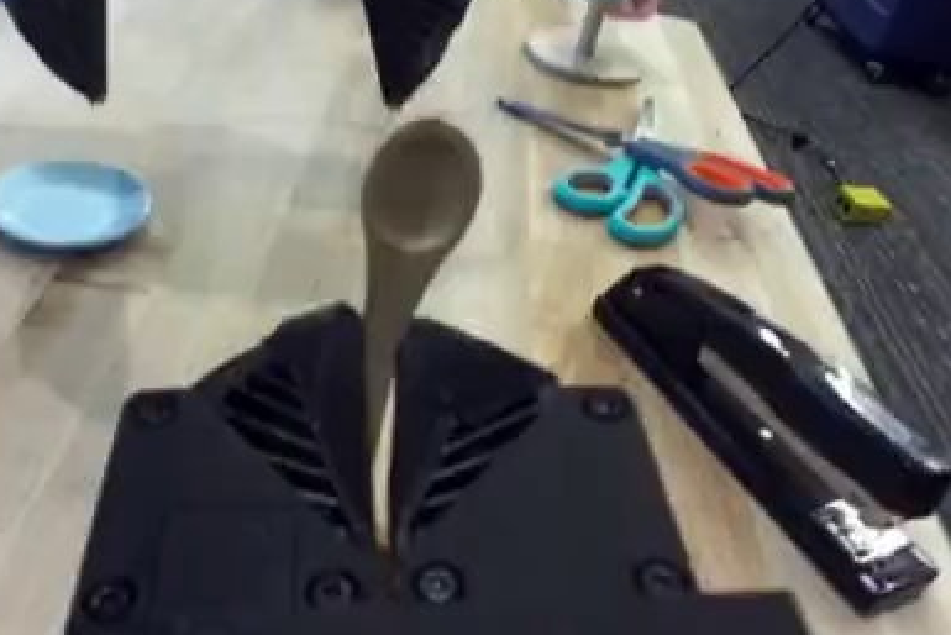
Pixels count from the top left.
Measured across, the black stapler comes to 6.4cm.
